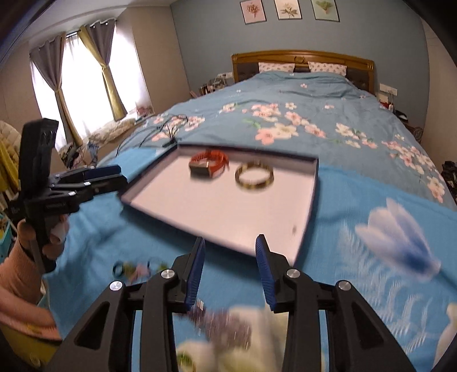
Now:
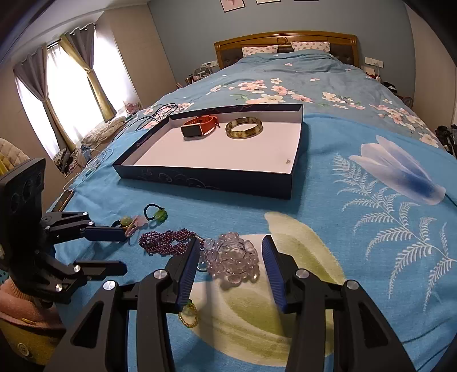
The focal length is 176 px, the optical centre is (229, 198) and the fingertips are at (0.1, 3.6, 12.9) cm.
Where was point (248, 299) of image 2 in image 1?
[238, 364]
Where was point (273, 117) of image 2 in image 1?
[286, 165]
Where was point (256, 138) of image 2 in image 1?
[265, 192]
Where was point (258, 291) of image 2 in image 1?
[247, 359]
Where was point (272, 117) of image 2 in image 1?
[285, 165]
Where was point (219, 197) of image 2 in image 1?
[222, 262]
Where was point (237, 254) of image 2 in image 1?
[233, 329]
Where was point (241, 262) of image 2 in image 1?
[236, 333]
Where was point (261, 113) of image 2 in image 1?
[274, 159]
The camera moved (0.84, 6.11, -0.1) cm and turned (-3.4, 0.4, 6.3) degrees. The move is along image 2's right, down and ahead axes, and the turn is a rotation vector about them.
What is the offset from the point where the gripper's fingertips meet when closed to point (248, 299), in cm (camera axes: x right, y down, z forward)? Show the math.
Same point in image 1: (238, 364)
Lens distortion: too large to triangulate
Depth: about 11.0 cm
Right of the camera: about 1.4 cm
Down from the camera: about 7.2 cm
Offset = (right, down, depth) - fingertips = (1.4, 7.2, 11.0) - (0.1, 3.6, 12.9) = (1.3, 3.6, -1.9) cm
Between the fingers? no
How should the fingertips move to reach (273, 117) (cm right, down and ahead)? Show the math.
Same point in image 1: (286, 165)
Lens distortion: too large to triangulate
Depth: about 27.5 cm
Right of the camera: about 7.7 cm
Down from the camera: about -14.0 cm
Offset = (right, down, depth) - fingertips = (7.7, -14.0, 27.5) - (0.1, 3.6, 12.9) = (7.6, -17.6, 14.6) cm
Between the fingers? no
